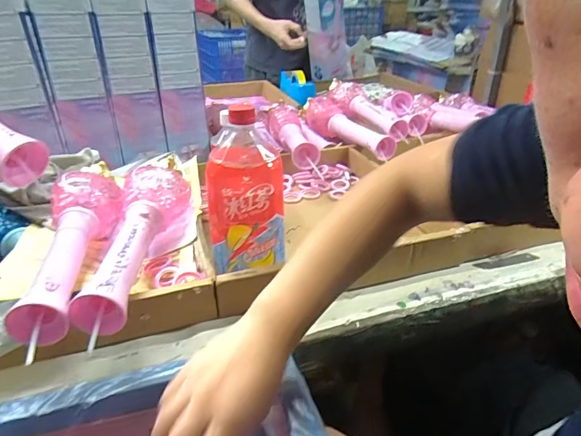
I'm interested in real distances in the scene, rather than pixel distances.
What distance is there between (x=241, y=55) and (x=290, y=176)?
6.746 ft

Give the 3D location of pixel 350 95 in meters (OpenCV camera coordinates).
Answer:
(0.150, -0.303, 1.006)

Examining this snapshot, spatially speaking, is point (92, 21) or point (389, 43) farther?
point (389, 43)

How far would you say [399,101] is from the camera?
936 mm

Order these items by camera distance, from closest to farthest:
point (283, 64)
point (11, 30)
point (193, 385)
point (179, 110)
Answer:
1. point (193, 385)
2. point (11, 30)
3. point (179, 110)
4. point (283, 64)

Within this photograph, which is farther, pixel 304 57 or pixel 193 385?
pixel 304 57

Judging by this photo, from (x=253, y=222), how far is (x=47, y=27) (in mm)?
485

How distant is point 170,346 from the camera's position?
0.442m

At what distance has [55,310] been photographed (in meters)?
0.355

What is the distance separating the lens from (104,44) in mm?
699

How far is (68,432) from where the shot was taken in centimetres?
35.8

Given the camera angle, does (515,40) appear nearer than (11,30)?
No

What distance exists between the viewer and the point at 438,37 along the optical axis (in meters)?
1.617

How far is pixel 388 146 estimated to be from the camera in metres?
0.785

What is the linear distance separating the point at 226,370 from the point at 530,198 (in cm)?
27.6

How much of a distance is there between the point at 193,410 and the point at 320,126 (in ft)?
2.442

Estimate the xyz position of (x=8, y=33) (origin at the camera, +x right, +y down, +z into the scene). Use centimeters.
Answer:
(-41.3, -27.0, 59.4)

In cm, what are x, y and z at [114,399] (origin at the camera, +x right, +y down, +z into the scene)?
(-15.8, 16.3, 36.3)

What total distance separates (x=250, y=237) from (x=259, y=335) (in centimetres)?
16.3

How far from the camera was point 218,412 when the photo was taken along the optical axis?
30.1 cm

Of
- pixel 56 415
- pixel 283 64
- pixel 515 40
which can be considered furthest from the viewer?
pixel 283 64

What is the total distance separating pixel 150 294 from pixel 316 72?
1289 millimetres

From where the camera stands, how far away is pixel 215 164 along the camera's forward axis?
44.0cm
